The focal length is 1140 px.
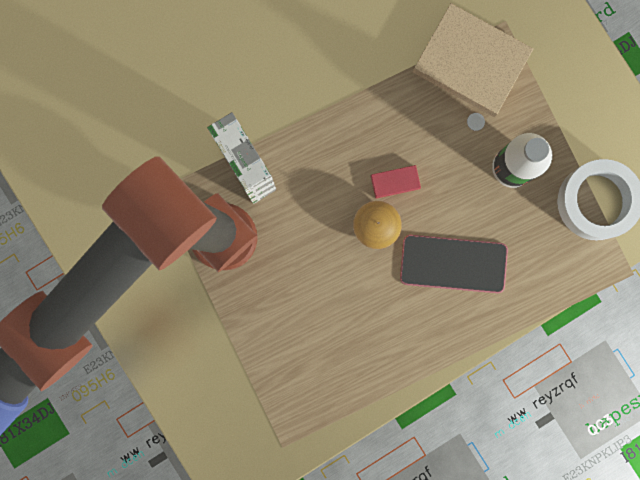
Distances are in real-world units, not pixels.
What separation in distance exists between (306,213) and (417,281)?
0.601 feet

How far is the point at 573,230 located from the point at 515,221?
0.266 ft

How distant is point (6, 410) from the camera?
3.900ft

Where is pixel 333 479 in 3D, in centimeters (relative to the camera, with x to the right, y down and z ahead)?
(2.7, 48.6, 231.6)

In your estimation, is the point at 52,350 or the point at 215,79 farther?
the point at 215,79

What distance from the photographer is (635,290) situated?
2.339 metres

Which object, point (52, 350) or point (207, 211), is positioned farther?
point (52, 350)

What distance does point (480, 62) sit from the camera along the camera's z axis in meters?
1.597

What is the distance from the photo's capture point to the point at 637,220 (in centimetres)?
156.7

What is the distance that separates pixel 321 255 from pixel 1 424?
0.558 m

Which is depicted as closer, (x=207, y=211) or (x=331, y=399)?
(x=207, y=211)

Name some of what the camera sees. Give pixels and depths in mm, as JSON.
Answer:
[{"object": "bottle", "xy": [522, 160], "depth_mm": 1466}, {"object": "box", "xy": [472, 60], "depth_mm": 1597}]

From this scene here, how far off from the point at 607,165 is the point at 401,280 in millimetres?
325

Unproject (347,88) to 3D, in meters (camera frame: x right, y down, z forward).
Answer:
(0.039, -0.216, 1.627)

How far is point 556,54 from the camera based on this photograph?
1.631m

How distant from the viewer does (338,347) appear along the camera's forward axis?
1.604 m

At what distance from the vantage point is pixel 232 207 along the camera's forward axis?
5.183 feet

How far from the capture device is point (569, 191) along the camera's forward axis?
5.147 ft
